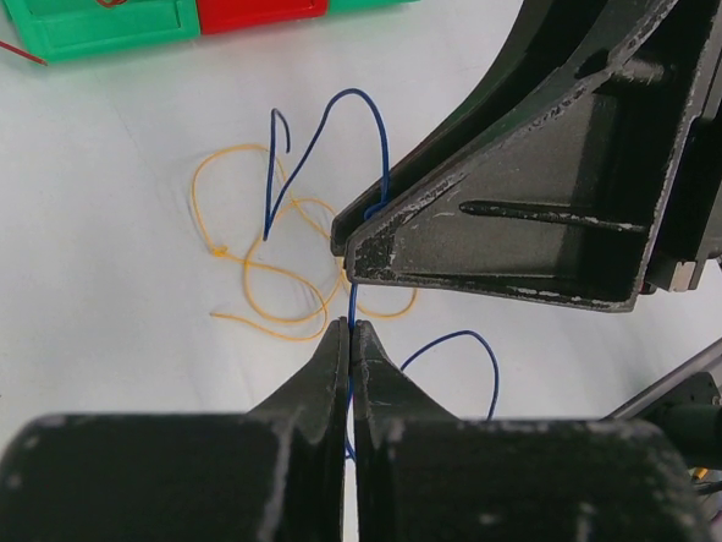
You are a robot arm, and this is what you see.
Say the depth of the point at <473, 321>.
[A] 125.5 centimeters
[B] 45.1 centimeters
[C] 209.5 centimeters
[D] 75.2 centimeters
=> B
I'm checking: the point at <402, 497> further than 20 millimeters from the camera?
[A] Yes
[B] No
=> A
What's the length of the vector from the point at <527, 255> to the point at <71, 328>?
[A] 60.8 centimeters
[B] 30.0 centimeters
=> B
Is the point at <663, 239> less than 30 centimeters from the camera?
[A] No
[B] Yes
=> B
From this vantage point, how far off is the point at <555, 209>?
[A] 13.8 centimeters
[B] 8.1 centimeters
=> A
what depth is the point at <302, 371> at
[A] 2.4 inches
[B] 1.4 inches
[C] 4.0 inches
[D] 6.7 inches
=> C
